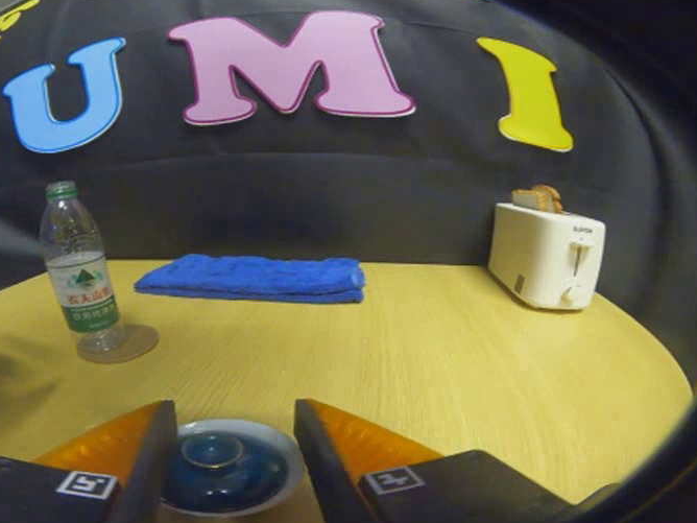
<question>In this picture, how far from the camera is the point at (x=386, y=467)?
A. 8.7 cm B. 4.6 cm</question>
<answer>A. 8.7 cm</answer>
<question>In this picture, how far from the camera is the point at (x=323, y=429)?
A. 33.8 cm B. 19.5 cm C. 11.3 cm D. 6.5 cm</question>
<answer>C. 11.3 cm</answer>
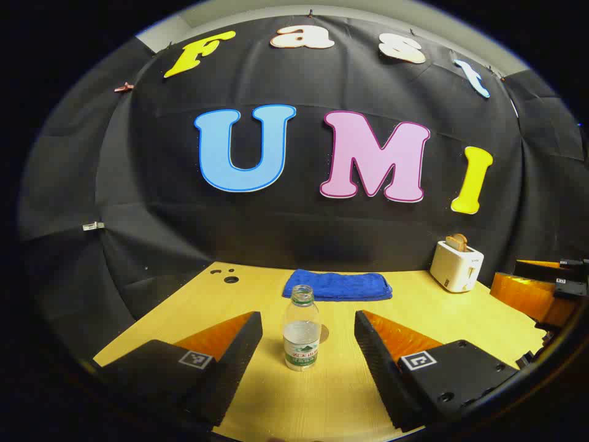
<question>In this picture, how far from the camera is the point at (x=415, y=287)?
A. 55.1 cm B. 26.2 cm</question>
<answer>A. 55.1 cm</answer>
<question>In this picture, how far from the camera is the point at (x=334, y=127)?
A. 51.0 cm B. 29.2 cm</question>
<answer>A. 51.0 cm</answer>
